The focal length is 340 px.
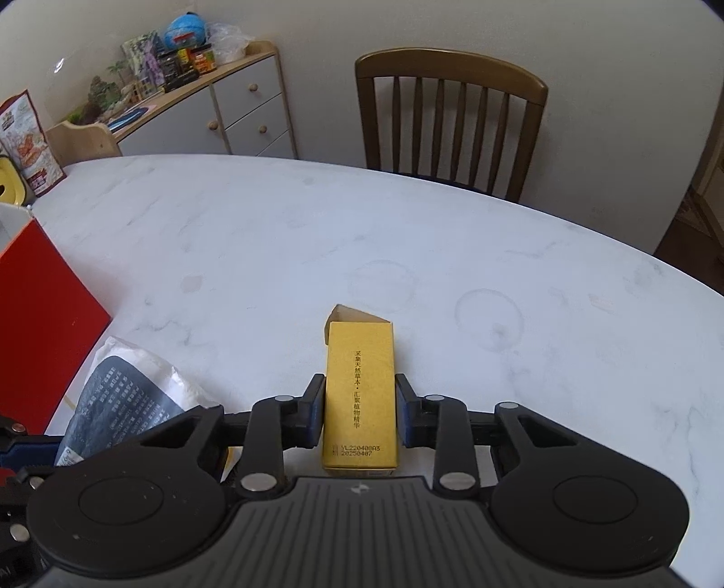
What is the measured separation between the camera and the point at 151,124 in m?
0.515

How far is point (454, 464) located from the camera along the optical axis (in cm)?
6.3

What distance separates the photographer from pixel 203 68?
66.2cm

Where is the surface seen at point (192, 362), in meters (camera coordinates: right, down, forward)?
(-0.103, 0.038, 0.191)

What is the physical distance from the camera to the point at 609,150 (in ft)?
2.166

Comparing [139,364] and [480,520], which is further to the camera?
[139,364]

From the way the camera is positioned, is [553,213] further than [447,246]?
Yes

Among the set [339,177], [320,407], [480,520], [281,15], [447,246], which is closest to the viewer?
[480,520]

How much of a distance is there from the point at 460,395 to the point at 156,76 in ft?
3.376

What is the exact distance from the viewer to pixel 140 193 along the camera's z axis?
1.098 ft

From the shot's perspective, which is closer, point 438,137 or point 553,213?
point 438,137

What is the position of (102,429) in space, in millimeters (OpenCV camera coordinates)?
(-110, 55, 107)

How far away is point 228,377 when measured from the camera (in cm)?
18.4

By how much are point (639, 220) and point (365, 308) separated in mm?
1045

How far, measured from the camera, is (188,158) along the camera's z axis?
0.371 metres

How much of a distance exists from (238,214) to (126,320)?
0.132 m

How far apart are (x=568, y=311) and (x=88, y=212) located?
21.11 inches

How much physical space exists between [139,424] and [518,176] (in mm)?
838

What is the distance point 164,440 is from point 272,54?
3.423 feet

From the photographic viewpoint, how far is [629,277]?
0.206 m

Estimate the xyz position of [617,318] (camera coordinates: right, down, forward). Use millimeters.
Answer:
(180, 12, 185)

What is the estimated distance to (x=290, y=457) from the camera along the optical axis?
0.149 metres

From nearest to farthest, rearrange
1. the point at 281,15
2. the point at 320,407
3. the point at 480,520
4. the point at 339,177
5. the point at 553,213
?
the point at 480,520, the point at 320,407, the point at 339,177, the point at 281,15, the point at 553,213
